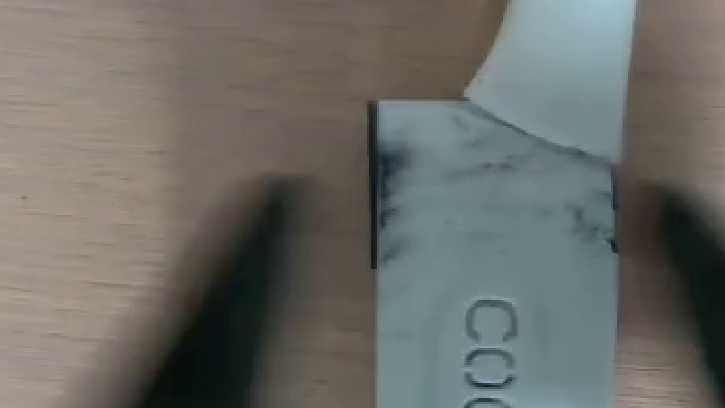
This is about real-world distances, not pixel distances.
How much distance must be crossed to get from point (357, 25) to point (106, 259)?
7.6 cm

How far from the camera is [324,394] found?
152 mm

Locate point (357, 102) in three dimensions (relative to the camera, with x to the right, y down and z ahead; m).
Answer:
(-0.001, -0.022, 0.151)

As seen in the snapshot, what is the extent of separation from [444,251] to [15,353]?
0.101 metres

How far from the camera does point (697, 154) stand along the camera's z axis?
0.145 meters

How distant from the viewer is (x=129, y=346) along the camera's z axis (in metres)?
0.155

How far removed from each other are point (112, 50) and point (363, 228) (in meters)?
0.068

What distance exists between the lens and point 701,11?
0.145 meters

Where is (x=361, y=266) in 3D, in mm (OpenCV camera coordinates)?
(0, 14, 151)

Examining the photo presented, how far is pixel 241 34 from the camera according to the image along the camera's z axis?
0.153 meters

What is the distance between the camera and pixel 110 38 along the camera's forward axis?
0.155m

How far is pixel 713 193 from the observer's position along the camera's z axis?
14.5cm

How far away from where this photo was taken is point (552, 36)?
125 millimetres

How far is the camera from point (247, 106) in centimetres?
15.3

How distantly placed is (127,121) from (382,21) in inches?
2.39

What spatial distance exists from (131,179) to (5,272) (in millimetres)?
35

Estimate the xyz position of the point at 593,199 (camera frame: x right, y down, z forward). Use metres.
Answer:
(0.042, -0.001, 0.118)
